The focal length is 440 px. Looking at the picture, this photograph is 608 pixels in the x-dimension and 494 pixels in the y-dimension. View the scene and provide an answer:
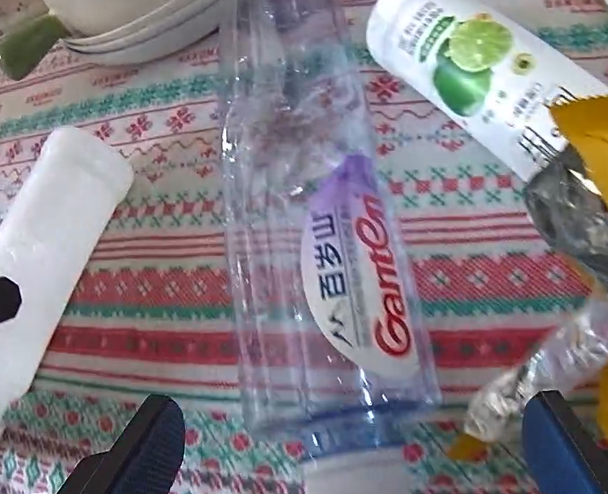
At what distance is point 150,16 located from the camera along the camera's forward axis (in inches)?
10.21

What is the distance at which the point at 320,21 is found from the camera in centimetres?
20.2

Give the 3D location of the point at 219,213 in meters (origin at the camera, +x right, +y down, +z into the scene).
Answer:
(-0.038, -0.015, 0.227)

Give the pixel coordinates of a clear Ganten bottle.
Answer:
(311, 227)

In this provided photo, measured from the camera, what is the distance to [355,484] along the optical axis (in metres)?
0.124

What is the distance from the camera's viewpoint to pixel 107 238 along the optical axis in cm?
24.5

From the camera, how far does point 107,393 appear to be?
0.676 ft

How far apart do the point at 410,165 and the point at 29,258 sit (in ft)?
0.565

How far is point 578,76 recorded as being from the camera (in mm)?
145

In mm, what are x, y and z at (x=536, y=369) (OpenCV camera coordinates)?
(67, 36, 136)

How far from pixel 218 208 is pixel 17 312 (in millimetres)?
102

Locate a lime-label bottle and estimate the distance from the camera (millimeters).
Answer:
[469, 69], 168 millimeters

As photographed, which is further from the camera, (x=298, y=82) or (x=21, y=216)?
(x=21, y=216)

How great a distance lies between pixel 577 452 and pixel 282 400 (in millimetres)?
76

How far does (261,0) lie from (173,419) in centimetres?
17.3

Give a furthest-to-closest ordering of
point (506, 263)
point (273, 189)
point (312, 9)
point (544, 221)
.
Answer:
1. point (312, 9)
2. point (506, 263)
3. point (273, 189)
4. point (544, 221)

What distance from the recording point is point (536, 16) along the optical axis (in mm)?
215

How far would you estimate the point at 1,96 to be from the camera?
361 mm

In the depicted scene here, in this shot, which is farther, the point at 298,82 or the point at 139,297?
the point at 139,297
